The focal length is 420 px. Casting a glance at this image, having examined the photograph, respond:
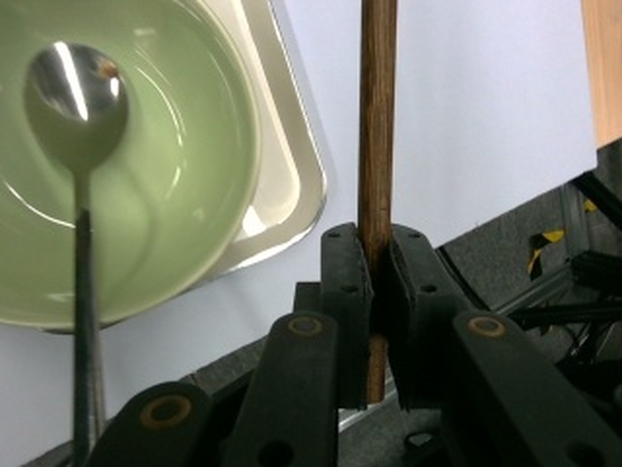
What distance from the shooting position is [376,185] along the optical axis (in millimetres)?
89

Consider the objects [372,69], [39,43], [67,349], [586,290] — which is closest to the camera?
[372,69]

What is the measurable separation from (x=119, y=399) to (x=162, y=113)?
0.141 metres

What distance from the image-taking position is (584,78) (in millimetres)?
290

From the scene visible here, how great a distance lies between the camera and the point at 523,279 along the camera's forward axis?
1135 mm

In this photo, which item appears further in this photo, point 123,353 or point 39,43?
point 123,353

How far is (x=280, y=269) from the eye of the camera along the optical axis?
0.765 feet

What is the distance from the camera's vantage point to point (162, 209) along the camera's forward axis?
19.1 centimetres

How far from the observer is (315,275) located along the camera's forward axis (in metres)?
0.241

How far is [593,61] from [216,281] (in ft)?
1.081

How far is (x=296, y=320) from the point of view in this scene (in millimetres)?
71

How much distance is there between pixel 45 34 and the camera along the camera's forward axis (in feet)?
0.526

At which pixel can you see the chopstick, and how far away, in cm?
(376, 117), 8.5 cm

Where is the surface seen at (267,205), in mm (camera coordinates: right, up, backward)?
(-23, 15, -224)

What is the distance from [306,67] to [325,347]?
186 mm

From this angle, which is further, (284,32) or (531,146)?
(531,146)

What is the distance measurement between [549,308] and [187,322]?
111.5 cm

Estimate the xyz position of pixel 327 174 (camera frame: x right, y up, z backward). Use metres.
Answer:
(0.009, 0.033, -0.233)
